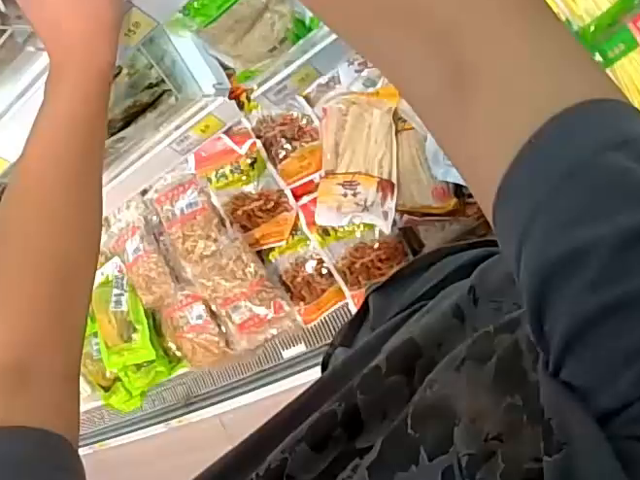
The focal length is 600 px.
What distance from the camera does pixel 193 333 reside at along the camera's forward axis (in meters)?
1.124

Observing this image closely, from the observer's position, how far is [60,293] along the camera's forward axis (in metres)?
0.353

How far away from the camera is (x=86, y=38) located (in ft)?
1.269

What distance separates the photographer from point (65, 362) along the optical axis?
13.98 inches

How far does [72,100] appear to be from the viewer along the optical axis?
1.236ft

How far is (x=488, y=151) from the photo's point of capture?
22.3 centimetres

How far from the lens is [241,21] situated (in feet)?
2.342

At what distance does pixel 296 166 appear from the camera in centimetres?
97.7

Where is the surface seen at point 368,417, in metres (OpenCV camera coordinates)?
(0.033, 0.102, 0.341)

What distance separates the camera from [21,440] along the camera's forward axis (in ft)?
0.929
